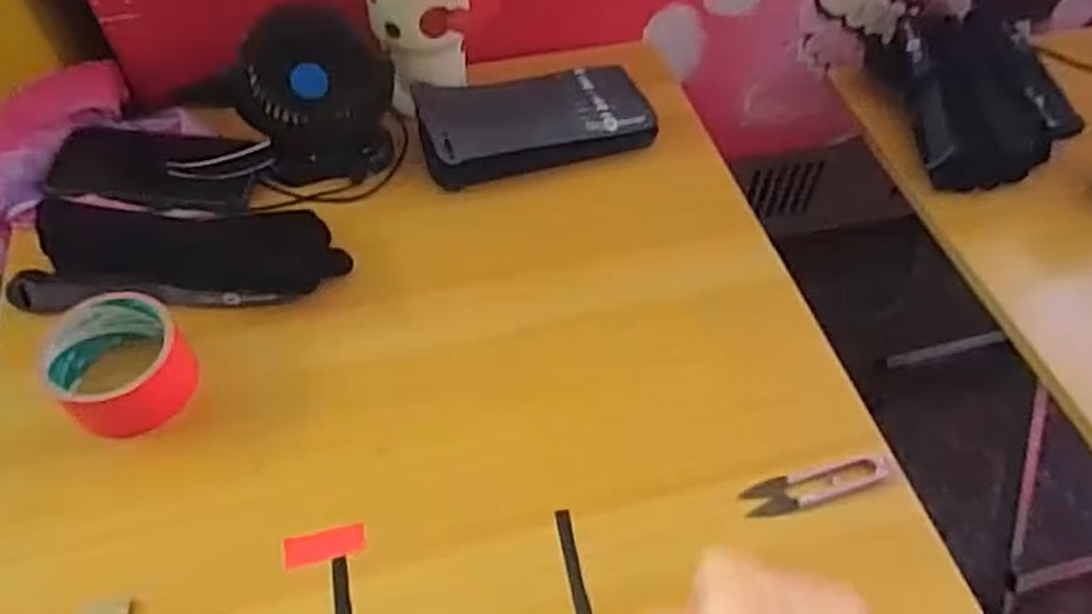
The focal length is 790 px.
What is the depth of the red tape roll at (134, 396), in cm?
53.3
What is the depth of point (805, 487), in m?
0.514
